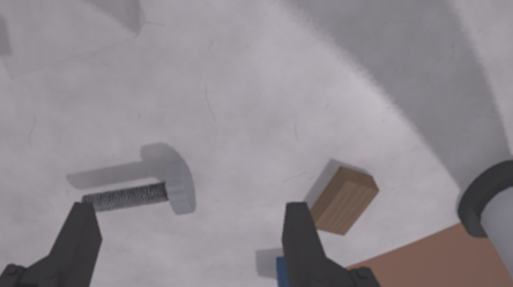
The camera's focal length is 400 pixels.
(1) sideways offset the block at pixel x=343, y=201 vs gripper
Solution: Right: 11.2 cm
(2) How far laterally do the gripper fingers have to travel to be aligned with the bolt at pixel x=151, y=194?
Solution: Left: 3.7 cm
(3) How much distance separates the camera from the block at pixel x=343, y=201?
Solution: 30.6 cm
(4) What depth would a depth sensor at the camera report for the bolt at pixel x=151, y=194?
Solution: 29.0 cm
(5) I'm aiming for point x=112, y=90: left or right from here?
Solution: Left
